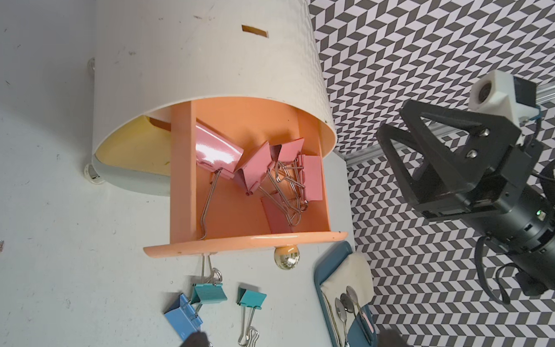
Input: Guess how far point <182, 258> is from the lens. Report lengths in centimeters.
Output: It's about 39.6 centimeters away.
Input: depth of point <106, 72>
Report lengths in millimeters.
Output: Looks like 238 millimeters.
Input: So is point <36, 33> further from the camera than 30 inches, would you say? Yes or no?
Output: No
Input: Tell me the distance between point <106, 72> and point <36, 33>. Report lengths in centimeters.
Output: I get 16.4 centimeters.
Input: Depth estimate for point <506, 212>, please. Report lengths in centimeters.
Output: Approximately 21.0 centimeters.
